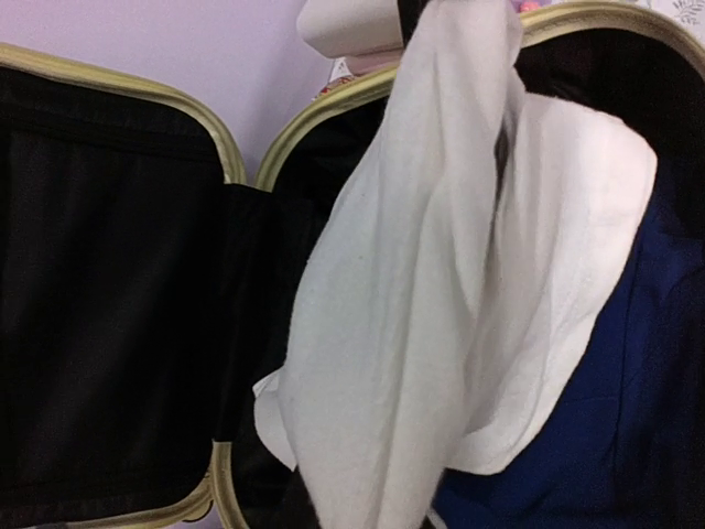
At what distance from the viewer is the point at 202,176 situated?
33.5cm

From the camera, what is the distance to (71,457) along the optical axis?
235 millimetres

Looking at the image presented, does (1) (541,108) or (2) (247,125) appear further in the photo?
(2) (247,125)

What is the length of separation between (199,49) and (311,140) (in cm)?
21.5

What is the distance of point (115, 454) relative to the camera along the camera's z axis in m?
0.269

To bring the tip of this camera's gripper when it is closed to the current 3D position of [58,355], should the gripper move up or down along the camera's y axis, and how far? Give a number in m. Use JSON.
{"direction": "down", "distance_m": 0.026}

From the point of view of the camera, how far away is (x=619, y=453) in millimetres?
149

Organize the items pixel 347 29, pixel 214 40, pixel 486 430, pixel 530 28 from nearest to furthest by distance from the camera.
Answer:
pixel 486 430 < pixel 530 28 < pixel 347 29 < pixel 214 40

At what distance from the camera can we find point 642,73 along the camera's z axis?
6.91 inches

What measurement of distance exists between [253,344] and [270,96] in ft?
1.121

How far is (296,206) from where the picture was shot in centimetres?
37.3

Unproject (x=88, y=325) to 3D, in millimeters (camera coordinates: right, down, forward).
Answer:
(-216, 55, 256)

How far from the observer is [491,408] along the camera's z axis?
0.094 meters

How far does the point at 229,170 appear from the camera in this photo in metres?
0.351

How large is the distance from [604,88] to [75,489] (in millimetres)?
548

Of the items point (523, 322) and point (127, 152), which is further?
point (127, 152)

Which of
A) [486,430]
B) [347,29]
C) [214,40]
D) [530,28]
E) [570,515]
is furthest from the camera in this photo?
[214,40]

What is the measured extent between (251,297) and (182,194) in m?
0.116

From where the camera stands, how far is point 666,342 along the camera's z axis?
5.67 inches

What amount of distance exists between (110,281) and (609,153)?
33.5 cm

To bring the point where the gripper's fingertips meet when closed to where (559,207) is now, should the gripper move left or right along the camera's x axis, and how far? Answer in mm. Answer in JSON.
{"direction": "right", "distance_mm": 59}

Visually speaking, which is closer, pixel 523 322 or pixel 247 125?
pixel 523 322

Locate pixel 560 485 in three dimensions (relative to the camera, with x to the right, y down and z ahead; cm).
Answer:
(11.5, 12.4, 15.8)

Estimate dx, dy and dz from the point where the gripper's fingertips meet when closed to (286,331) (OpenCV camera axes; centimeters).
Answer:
(-6.1, 1.7, 26.1)

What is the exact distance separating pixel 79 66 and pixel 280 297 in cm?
27.9

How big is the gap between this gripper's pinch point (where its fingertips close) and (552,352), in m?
0.064

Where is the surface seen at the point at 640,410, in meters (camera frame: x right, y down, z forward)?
(0.154, 0.080, 0.147)
